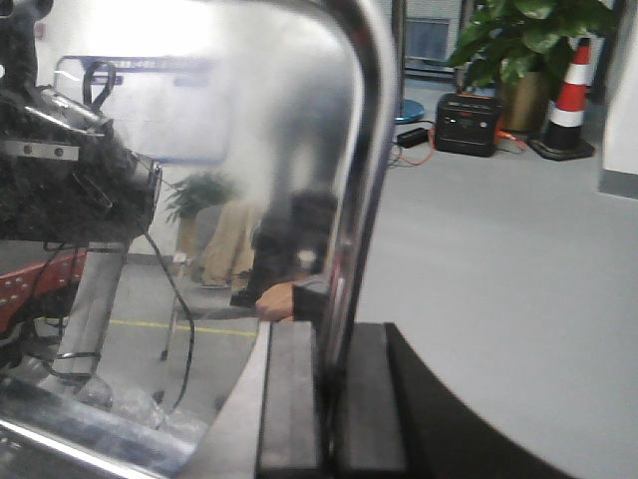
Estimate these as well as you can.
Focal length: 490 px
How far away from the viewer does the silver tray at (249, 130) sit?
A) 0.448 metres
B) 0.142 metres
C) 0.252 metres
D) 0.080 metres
C
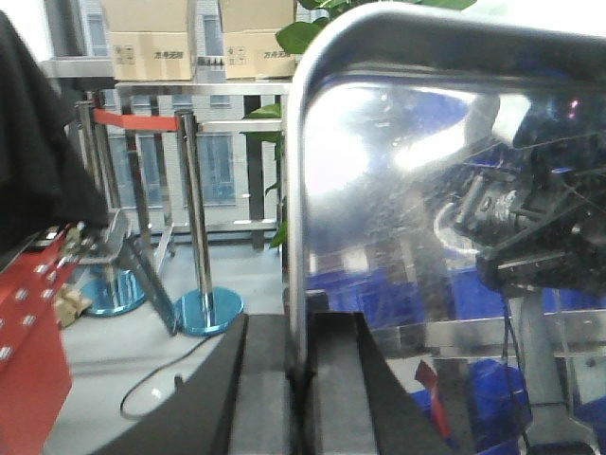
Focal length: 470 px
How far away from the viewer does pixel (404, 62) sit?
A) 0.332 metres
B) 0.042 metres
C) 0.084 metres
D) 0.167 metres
D
